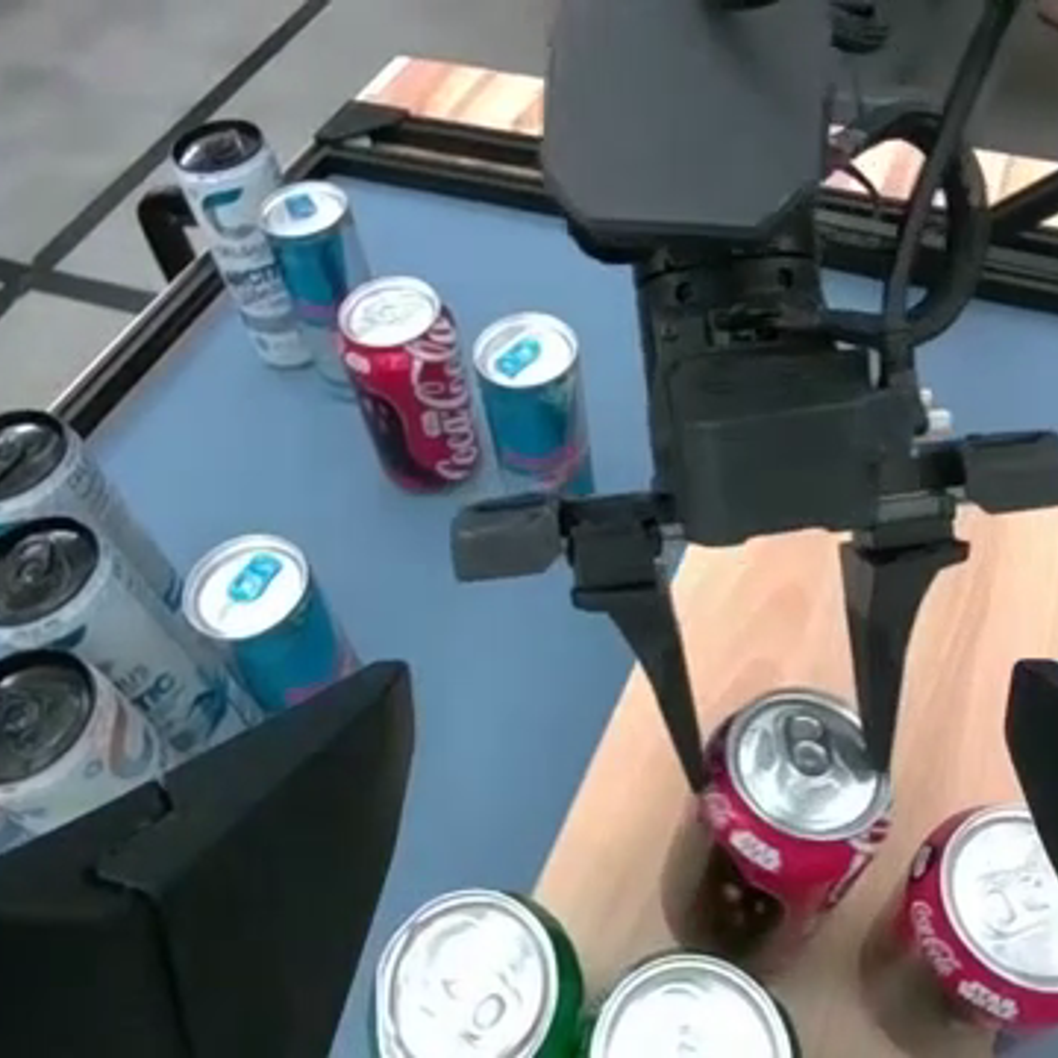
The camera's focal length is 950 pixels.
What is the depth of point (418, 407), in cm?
54.3
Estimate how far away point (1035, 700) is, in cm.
10.1
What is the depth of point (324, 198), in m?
0.567
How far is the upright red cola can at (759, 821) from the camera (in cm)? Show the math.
True span ≈ 5.4 cm
Edges: (698, 800), (867, 859)
Apparent span = √((867 - 698)² + (859 - 800)²) = 179 px
Distance from the camera = focal length · true span / apparent span = 950 · 5.4 / 179 = 28.7 cm
